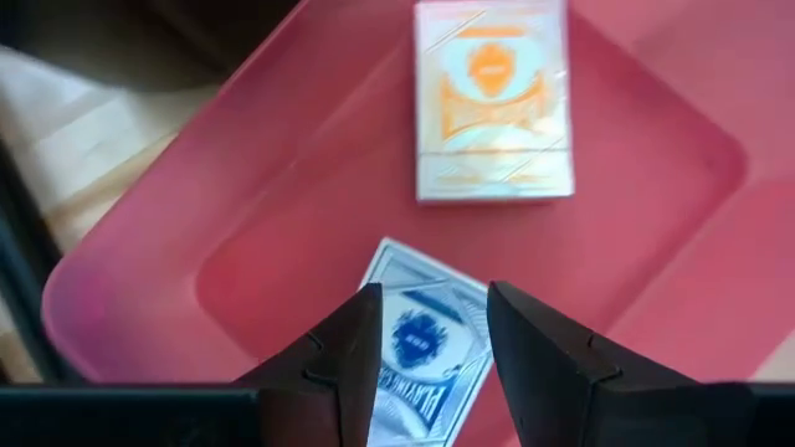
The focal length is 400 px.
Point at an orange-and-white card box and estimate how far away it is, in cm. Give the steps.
Pixel: (492, 67)
Opposite edges: (417, 101), (568, 99)
Span in the image = √((568 − 417)² + (101 − 99)²) = 151 px
Real span ≈ 6.5 cm
Depth = focal length × real span ÷ span in the image = 400 × 6.5 ÷ 151 = 17.2 cm
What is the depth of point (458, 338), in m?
0.171
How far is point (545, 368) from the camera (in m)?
0.071
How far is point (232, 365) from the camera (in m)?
0.192
